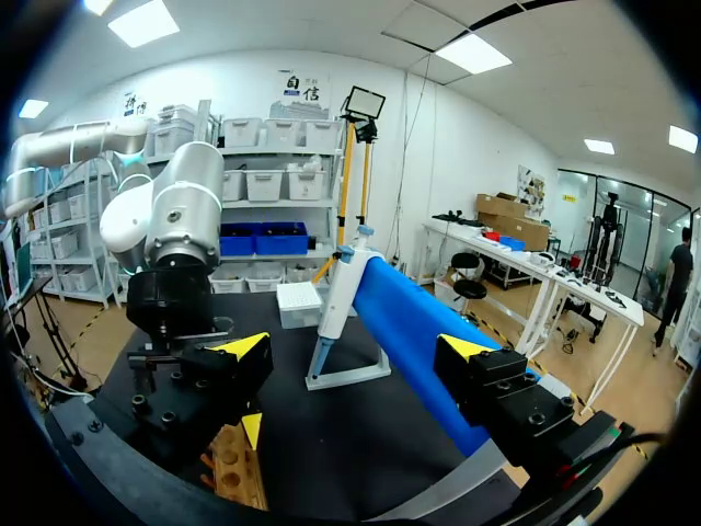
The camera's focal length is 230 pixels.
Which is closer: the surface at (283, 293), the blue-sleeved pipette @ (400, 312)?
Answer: The blue-sleeved pipette @ (400, 312).
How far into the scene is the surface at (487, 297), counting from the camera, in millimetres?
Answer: 1988 millimetres.
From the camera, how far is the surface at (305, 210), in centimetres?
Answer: 227.3 centimetres.
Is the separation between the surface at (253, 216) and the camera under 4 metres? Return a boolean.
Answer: True
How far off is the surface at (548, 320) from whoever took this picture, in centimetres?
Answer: 183.3 centimetres.
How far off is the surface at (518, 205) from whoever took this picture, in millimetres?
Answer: 2909 millimetres.
